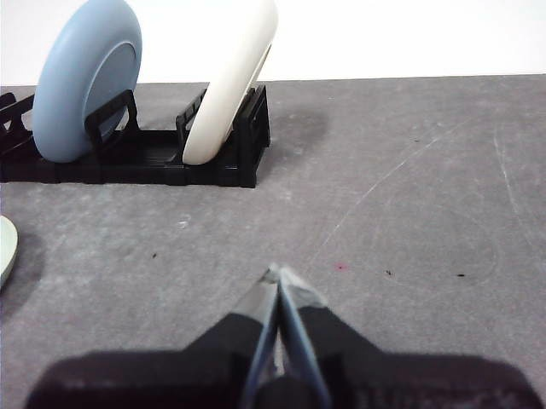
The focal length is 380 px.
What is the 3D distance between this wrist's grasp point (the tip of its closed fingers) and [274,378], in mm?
91

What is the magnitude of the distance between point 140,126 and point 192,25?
0.831 feet

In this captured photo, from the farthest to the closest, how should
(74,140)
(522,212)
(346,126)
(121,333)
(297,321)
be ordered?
1. (346,126)
2. (74,140)
3. (522,212)
4. (121,333)
5. (297,321)

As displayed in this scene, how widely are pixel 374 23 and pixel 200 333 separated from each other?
618 millimetres

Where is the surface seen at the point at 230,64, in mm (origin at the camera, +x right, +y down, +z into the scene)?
(-41, -117, 322)

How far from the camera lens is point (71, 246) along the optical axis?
1.143 feet

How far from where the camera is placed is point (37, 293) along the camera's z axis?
301mm

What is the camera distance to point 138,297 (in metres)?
0.292

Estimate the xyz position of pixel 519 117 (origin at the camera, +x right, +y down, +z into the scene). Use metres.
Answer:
(0.326, -0.118, 0.526)

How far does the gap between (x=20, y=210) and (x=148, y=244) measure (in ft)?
0.550

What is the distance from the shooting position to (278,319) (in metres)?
0.117

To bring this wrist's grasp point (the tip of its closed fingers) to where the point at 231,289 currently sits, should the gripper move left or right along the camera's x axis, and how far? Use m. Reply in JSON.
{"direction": "left", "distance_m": 0.037}

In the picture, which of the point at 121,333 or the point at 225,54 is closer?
the point at 121,333

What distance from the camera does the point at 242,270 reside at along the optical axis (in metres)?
0.310

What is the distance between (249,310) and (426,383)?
52mm

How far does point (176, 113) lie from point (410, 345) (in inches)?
20.32

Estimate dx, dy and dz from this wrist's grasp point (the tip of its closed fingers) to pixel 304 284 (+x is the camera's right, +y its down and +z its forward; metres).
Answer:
(0.019, 0.036, 0.159)

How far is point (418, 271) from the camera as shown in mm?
297

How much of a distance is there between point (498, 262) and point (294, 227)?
0.547 ft

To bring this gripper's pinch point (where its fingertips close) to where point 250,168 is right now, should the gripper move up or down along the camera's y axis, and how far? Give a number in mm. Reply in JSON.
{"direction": "up", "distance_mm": 64}

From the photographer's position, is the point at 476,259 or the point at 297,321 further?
the point at 476,259

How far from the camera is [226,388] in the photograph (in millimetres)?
53

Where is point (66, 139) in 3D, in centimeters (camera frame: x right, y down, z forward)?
(-21.9, -6.6, 39.8)

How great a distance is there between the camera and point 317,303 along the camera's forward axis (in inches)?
3.97

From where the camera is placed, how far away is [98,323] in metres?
0.273

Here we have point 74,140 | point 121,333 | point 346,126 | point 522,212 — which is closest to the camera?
point 121,333

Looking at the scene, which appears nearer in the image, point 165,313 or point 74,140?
point 165,313
